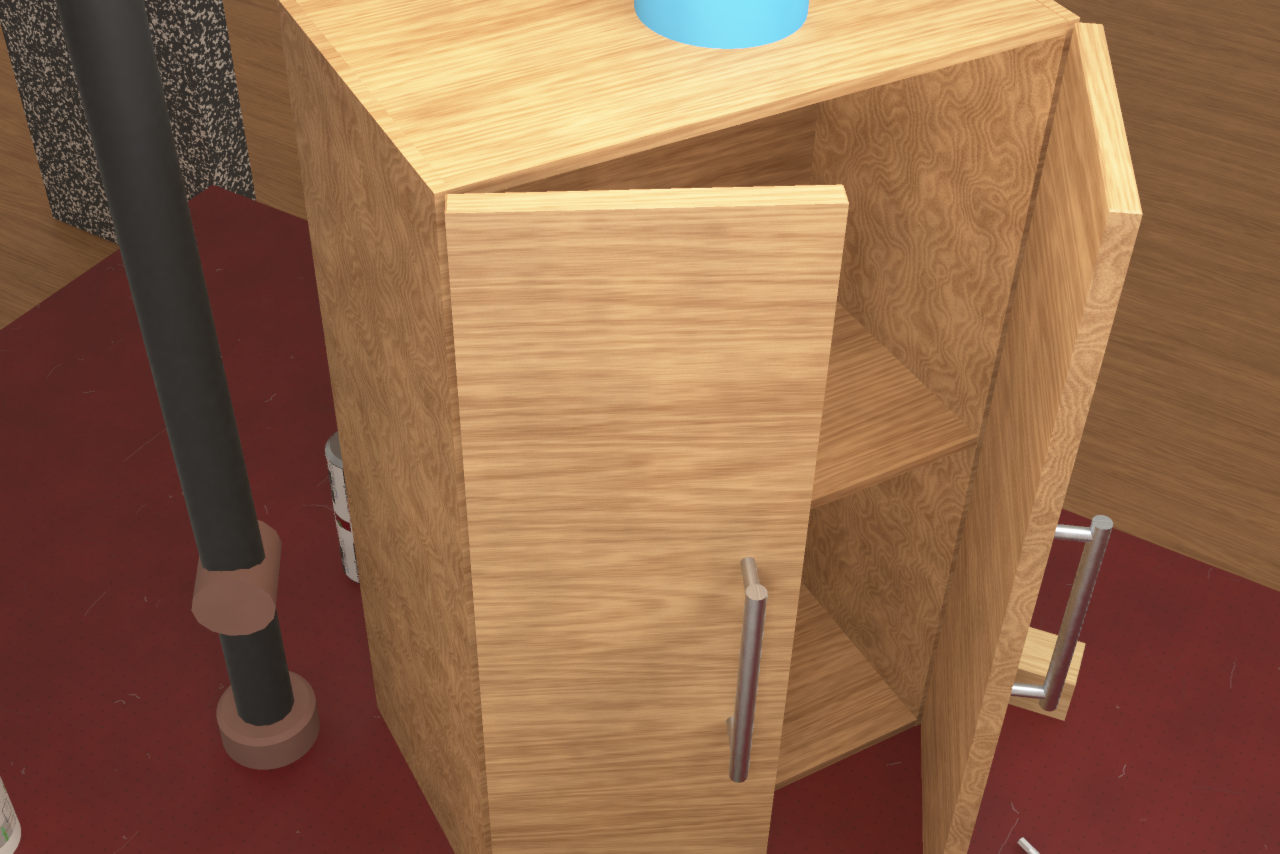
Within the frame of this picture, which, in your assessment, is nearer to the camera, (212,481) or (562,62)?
(562,62)

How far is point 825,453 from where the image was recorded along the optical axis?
3.183 feet

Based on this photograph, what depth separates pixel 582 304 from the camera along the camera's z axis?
69.8cm

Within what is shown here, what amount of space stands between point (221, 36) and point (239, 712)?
5.737ft

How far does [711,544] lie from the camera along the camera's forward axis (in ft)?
2.641

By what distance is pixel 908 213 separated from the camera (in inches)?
38.45

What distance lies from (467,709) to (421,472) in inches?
6.30

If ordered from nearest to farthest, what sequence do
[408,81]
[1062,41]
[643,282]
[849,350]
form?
[643,282]
[408,81]
[1062,41]
[849,350]

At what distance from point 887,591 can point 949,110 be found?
15.21 inches

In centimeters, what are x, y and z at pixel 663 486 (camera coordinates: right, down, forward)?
(1.1, 2.9, 77.5)

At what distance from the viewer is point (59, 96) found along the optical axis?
9.195 feet

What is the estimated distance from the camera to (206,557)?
39.80 inches

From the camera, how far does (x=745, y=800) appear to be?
0.955m

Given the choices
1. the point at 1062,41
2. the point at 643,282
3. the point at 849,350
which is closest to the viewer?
the point at 643,282

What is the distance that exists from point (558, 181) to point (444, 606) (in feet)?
0.877

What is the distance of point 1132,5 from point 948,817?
3235mm

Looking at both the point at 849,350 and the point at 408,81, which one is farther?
the point at 849,350

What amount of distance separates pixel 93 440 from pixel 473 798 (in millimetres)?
601

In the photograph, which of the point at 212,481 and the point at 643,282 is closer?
the point at 643,282

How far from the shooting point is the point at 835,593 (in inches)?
48.24

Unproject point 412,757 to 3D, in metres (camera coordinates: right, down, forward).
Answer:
(-0.160, 0.233, 1.117)

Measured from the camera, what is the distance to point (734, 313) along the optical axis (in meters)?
0.707

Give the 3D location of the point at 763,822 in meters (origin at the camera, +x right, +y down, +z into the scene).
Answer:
(0.076, 0.242, 0.972)
